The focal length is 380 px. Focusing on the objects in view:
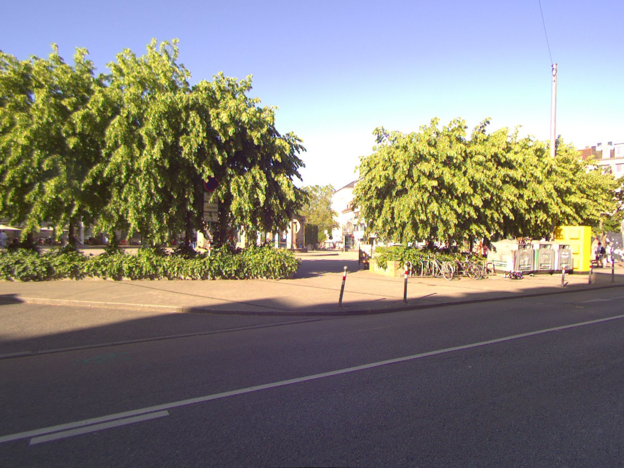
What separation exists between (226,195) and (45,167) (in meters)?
6.04

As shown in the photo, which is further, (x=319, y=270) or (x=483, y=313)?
(x=319, y=270)

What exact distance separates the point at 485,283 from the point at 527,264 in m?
5.54

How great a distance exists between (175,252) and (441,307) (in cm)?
988

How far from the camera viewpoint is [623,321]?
23.9ft

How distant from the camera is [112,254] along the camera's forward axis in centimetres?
1338

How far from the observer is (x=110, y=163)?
38.9ft

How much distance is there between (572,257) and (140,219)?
20.7 metres

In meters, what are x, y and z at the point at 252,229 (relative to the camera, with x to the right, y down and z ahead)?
(-2.32, -0.17, 15.14)

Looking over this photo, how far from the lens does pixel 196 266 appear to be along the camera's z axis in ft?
45.6

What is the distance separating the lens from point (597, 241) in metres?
31.6

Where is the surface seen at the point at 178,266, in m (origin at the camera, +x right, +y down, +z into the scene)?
(-4.82, 1.14, 13.89)

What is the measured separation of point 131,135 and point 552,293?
14335 millimetres

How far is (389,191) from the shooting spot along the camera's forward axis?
56.6 feet

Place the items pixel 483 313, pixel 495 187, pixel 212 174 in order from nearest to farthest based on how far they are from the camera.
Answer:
pixel 483 313 → pixel 212 174 → pixel 495 187

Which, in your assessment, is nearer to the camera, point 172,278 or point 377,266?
point 172,278

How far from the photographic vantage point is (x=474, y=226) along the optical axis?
1730 centimetres

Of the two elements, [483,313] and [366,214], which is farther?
[366,214]

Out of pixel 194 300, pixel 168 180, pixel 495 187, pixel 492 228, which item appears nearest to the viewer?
pixel 194 300

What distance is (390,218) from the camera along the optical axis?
673 inches

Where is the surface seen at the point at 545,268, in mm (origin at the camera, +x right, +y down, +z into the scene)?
(11515, 1622, 18750)

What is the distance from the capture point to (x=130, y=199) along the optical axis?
12599 millimetres

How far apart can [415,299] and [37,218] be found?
12.5 meters
